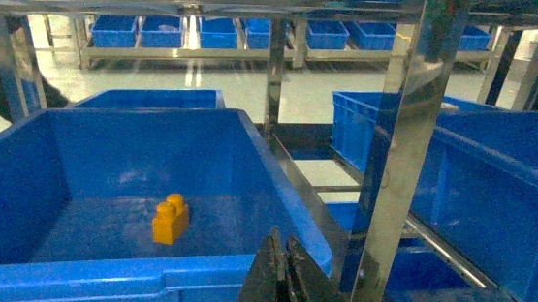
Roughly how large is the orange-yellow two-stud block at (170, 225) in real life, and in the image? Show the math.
Actual span ~ 7.4 cm
Endpoints: (170, 195), (170, 244)
Apparent span = 244 - 195 = 49 px
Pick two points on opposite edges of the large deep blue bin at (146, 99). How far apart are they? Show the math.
Actual span ~ 33.3 cm
Endpoints: (85, 99), (223, 99)
Apparent span = 223 - 85 = 138 px
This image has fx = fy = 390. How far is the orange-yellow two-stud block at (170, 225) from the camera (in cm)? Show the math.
Depth = focal length * actual span / apparent span = 390 * 7.4 / 49 = 58.9 cm
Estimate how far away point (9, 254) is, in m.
0.49
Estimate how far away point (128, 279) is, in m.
0.23
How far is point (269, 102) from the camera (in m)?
1.10
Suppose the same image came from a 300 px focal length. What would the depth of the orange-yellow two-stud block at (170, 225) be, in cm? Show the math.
Depth = focal length * actual span / apparent span = 300 * 7.4 / 49 = 45.3 cm
